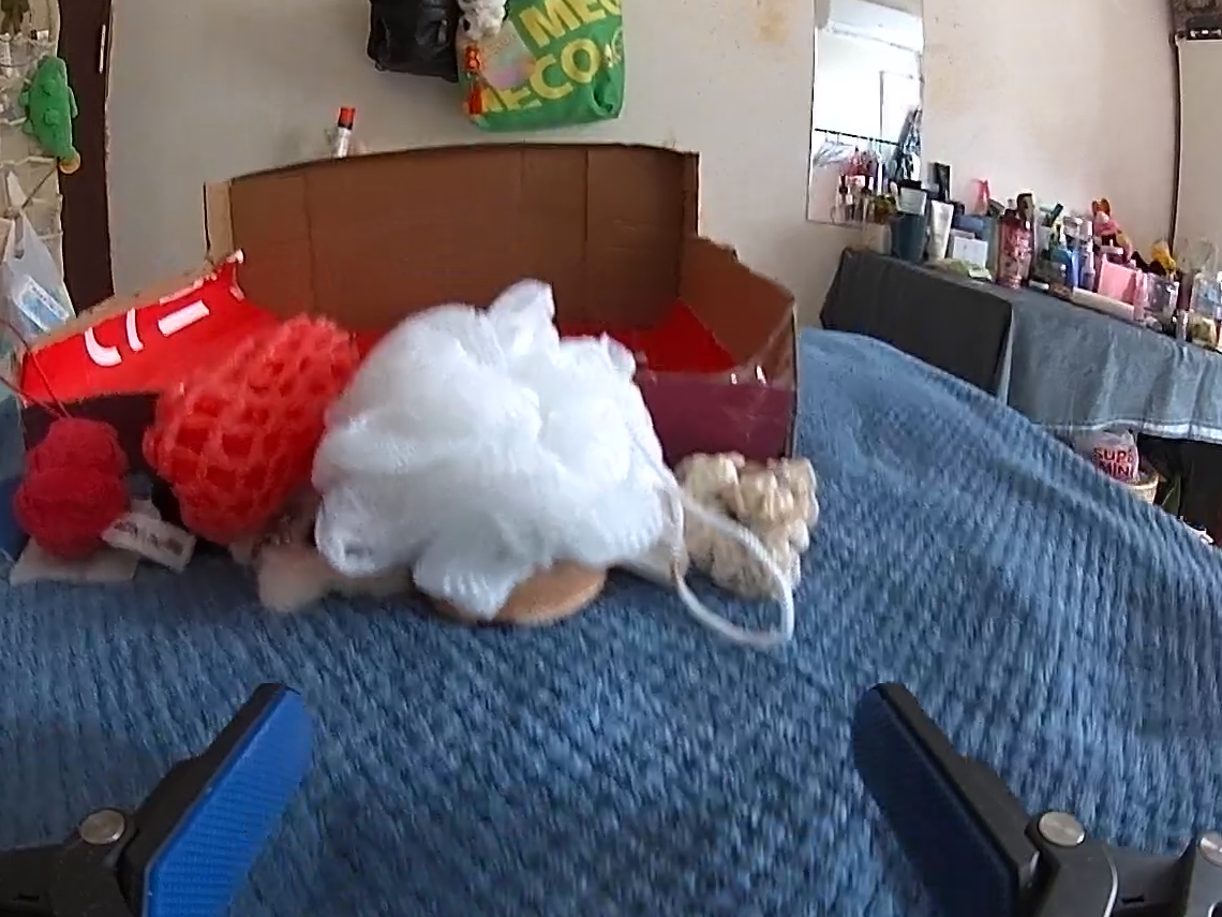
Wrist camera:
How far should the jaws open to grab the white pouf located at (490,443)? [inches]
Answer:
3.3 inches
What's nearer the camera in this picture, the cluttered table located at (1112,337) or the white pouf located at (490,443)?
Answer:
the white pouf
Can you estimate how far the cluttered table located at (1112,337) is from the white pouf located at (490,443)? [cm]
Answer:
114.4 centimetres
